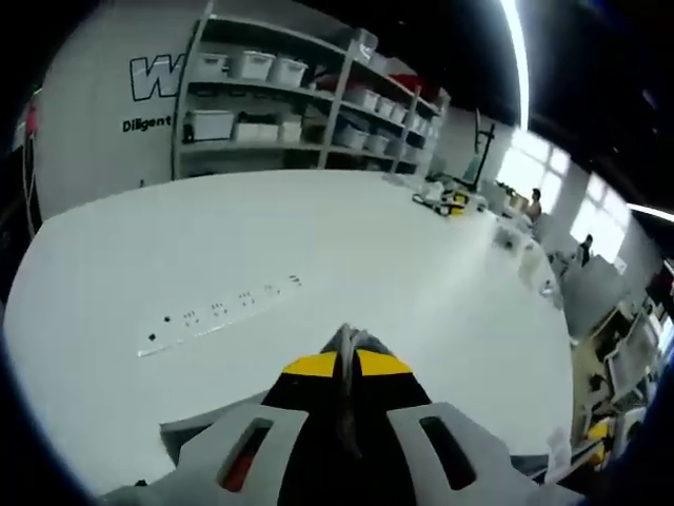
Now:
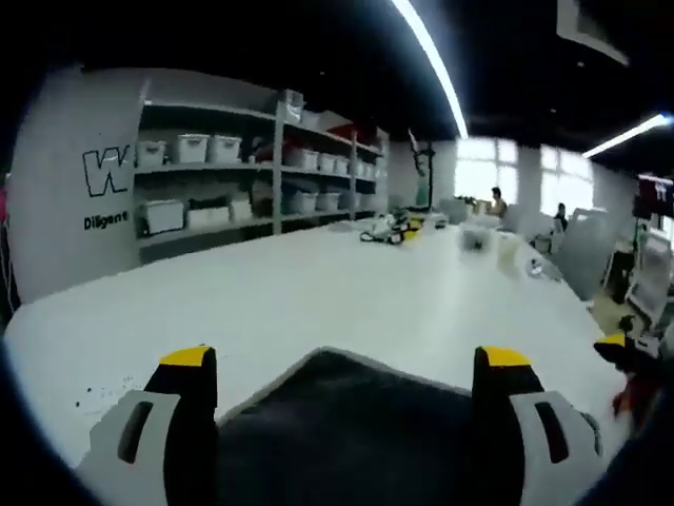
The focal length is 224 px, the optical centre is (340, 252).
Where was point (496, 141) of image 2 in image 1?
[552, 147]
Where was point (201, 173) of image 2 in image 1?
[259, 90]
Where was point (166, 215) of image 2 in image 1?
[214, 124]
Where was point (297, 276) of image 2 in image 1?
[362, 223]
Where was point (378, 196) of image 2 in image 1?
[424, 152]
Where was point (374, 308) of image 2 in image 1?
[426, 273]
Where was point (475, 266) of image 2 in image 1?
[500, 263]
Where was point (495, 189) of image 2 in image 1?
[536, 190]
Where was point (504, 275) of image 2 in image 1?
[521, 283]
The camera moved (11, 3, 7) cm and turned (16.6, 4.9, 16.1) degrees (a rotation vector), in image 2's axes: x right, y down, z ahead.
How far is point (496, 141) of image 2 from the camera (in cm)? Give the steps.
In image 1: (552, 147)
Lens distortion: too large to triangulate
Depth ≈ 385.4 cm
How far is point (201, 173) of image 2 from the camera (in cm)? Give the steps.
In image 1: (259, 90)
Lens distortion: too large to triangulate
Depth ≈ 201.8 cm
